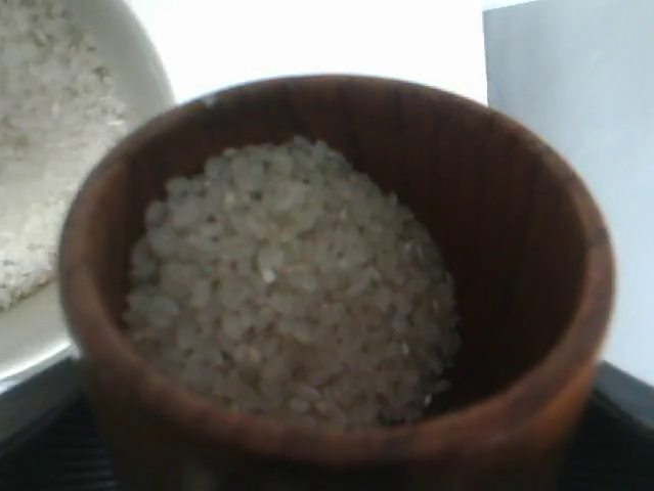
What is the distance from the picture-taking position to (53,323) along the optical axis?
14.6cm

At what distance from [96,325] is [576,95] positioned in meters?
0.430

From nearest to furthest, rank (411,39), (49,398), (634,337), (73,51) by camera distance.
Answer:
(49,398), (73,51), (411,39), (634,337)

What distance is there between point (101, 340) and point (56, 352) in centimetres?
9.3

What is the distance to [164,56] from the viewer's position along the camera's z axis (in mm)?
204

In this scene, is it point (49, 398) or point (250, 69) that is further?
point (250, 69)

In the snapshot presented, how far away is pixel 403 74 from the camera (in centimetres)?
31.6

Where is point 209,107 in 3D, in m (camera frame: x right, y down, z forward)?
(-0.021, -0.025, 0.091)

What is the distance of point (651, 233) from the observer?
0.393 metres

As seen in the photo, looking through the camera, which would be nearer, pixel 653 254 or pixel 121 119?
pixel 121 119

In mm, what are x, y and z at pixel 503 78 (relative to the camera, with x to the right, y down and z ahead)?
(154, -147, 440)

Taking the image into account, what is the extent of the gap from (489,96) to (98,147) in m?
0.381

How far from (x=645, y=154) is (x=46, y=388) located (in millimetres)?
423

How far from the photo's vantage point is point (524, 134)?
0.087 m

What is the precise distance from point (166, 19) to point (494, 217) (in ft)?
0.558

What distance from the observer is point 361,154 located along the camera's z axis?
0.105 m

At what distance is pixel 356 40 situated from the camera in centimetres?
28.3

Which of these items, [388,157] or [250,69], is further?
[250,69]

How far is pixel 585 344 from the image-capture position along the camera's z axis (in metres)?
0.063

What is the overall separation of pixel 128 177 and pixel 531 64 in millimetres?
419

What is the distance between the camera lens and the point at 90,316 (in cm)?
6.3

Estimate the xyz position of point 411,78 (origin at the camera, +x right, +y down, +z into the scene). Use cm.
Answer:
(5.5, -10.8, 32.2)

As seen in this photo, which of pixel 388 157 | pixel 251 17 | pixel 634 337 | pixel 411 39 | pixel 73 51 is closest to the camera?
pixel 388 157
